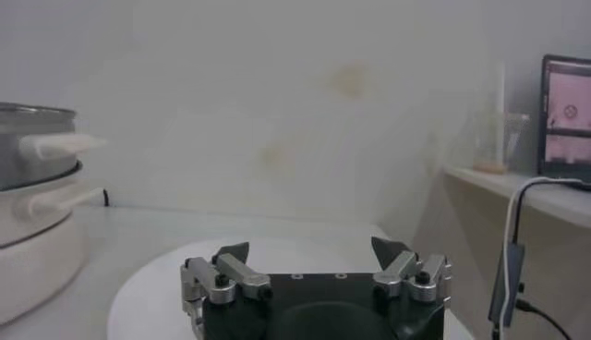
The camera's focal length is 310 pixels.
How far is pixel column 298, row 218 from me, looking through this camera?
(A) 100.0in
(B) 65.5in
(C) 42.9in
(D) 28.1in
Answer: D
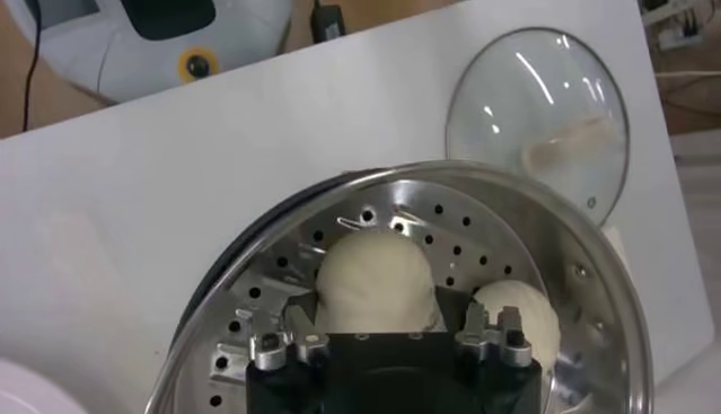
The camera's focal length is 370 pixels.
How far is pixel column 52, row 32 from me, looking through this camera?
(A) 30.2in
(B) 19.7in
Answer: A
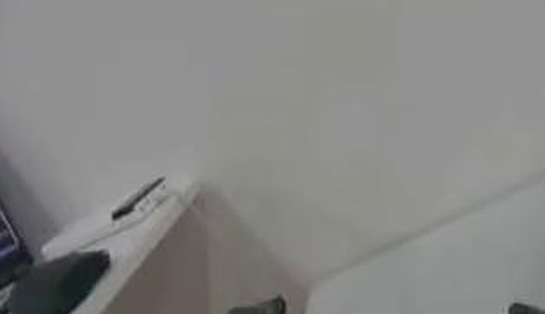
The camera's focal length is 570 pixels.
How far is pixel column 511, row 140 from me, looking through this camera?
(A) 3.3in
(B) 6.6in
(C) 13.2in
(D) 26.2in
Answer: D
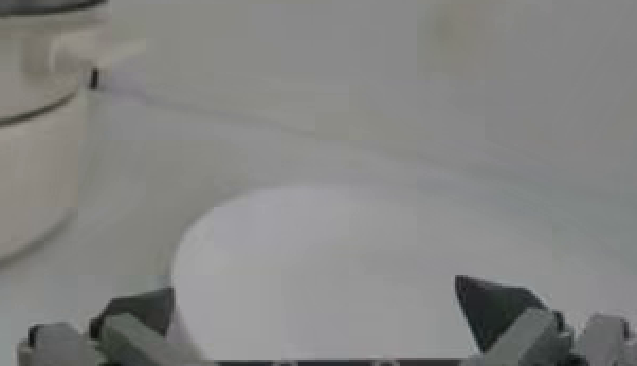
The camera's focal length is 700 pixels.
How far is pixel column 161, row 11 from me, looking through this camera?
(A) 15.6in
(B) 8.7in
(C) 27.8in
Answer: C
